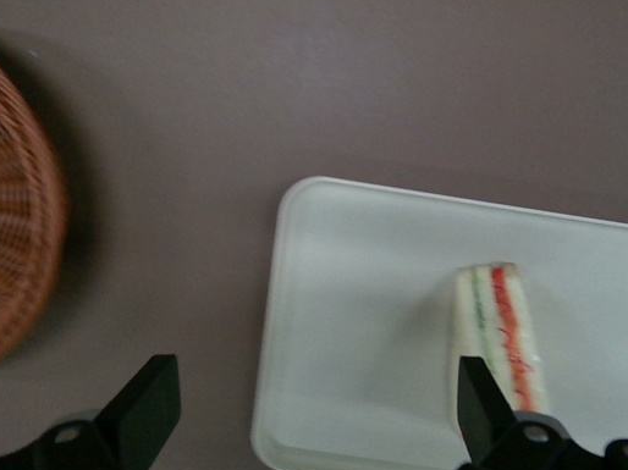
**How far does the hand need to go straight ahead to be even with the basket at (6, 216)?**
22.0 cm

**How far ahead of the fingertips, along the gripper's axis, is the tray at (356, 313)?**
22.6 cm

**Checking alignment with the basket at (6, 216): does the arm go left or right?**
Left

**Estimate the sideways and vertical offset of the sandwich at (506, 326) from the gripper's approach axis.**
Right by 12.5 cm and down by 6.7 cm

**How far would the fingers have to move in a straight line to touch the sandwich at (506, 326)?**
23.2 cm

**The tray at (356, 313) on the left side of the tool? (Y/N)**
N

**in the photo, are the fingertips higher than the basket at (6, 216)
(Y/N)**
N

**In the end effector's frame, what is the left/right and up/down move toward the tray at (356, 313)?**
Right by 1.2 cm and down by 7.3 cm

